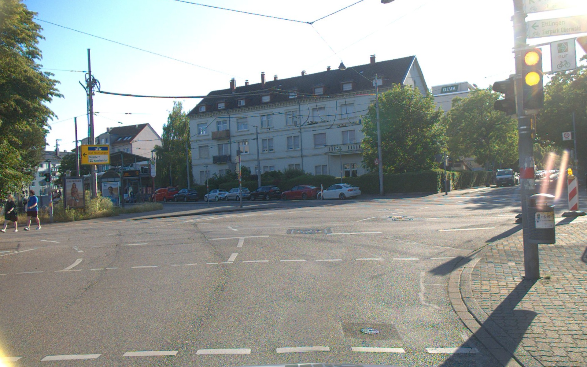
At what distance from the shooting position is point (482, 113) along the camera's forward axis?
7826 centimetres

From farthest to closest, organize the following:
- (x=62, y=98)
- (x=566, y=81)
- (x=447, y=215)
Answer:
(x=566, y=81)
(x=62, y=98)
(x=447, y=215)

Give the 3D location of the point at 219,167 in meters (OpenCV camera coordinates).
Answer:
(-12.72, -2.07, 79.11)

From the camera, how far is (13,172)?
33135 millimetres

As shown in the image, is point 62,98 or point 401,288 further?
point 62,98

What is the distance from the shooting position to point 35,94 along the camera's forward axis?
3138 cm

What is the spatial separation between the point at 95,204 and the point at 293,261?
26.1 metres

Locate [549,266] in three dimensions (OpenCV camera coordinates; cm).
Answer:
(390, 127, 765)

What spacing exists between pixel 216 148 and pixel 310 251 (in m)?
70.6

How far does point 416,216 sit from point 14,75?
26.8 meters

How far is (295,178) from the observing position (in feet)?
179

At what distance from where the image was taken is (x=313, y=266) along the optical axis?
8636 mm

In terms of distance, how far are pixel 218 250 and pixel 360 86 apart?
59.8 meters

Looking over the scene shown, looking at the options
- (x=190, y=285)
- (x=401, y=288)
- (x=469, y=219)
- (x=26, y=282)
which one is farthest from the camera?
(x=469, y=219)

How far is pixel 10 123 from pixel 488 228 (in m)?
30.1

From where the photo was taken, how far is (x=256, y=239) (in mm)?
12468

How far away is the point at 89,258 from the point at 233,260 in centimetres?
352

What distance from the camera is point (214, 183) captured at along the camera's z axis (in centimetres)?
6788

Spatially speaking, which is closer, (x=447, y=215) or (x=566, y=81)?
(x=447, y=215)

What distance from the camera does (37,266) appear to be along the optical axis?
33.1 feet

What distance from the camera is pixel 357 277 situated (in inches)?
301

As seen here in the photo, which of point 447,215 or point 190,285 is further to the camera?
point 447,215

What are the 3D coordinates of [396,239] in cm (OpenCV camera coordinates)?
(232, 134, 1169)
